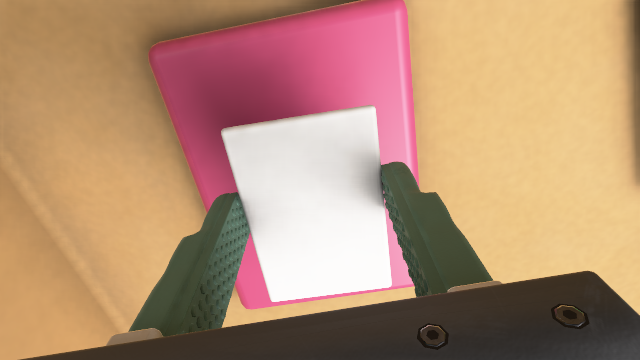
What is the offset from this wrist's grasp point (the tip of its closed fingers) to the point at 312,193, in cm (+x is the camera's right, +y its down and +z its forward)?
(0.0, -0.2, -0.6)

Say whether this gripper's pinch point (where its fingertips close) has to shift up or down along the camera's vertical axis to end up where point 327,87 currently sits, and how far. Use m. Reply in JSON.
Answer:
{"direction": "up", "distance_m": 0.054}

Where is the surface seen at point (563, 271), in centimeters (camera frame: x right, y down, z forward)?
(17.4, 6.5, 25.3)

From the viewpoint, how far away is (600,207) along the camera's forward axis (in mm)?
229

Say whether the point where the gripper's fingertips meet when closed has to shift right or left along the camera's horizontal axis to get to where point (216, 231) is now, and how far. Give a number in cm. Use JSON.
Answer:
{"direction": "left", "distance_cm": 3.3}

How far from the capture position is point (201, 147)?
191 mm

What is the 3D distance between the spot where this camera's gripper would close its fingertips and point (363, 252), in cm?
3.5

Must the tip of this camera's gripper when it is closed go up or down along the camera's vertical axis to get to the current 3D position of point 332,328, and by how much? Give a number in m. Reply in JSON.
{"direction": "down", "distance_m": 0.018}

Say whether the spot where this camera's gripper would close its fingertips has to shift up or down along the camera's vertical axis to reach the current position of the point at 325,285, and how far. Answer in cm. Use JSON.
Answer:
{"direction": "down", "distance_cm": 4.2}

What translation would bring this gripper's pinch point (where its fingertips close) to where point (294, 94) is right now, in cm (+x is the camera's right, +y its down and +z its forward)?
(-1.0, -5.1, 2.6)

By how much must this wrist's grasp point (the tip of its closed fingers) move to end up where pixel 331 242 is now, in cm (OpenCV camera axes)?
(0.8, 2.0, 0.5)

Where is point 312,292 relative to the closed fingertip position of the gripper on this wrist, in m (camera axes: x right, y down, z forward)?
(-0.001, 0.046, 0.018)

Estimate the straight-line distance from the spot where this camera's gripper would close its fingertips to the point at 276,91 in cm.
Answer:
6.1

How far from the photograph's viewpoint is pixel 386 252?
0.161 metres

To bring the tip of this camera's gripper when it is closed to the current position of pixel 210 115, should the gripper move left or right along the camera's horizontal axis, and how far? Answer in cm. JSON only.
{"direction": "left", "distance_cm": 5.4}

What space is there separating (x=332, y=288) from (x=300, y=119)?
3.31 inches

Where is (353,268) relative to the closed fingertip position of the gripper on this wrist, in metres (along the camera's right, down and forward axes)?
(0.019, 0.033, 0.012)

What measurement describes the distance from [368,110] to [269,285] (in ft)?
0.309

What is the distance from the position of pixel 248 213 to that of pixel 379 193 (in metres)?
0.056

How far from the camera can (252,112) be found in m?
0.183
